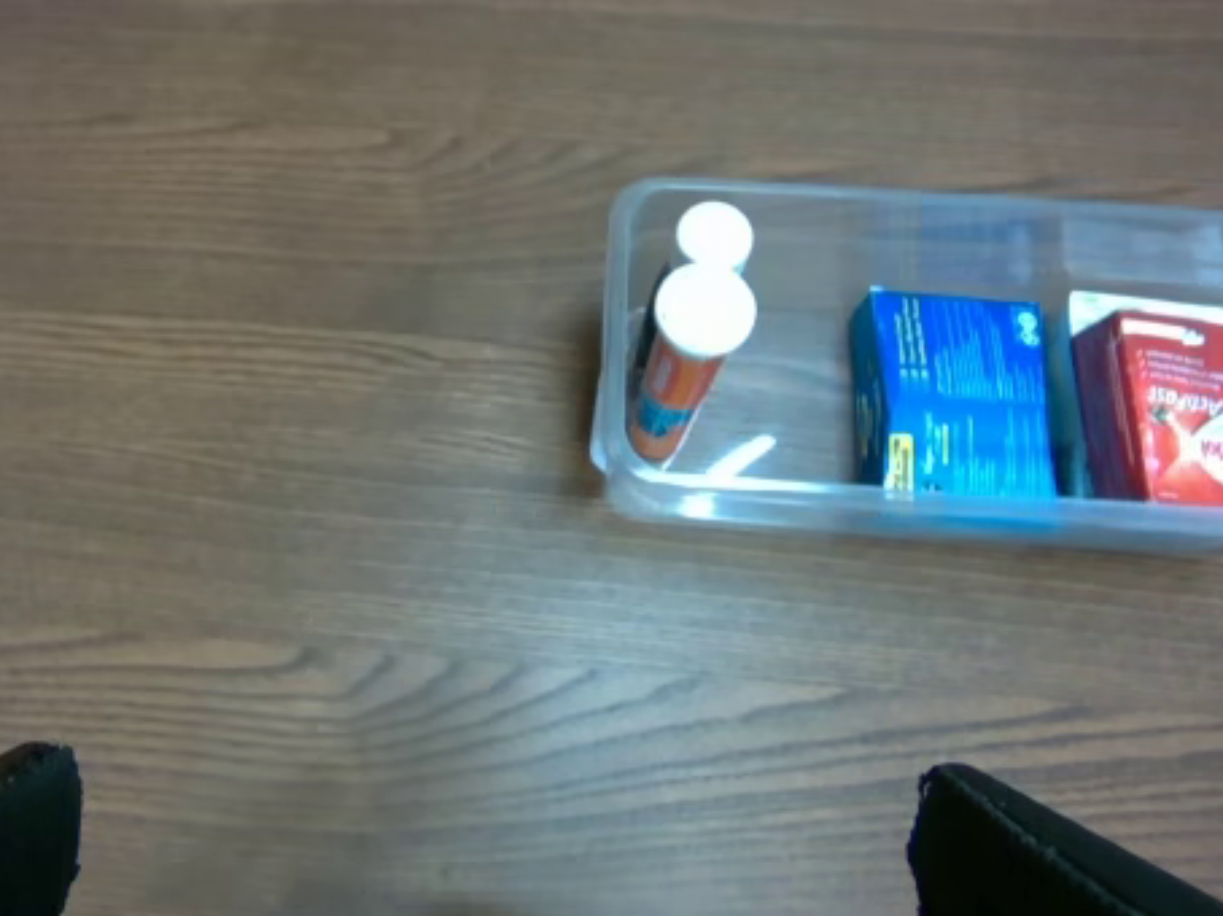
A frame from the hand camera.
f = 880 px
Q1. What does the white cap at <701, 308> measure across?
A1. 34 mm

Q2. Please estimate how far the container at <798, 273> lies from the white cap at <701, 308>.
A2. 141 mm

Q3. I want to know how far the blue box at <949, 359> is from the camera.
A3. 406 mm

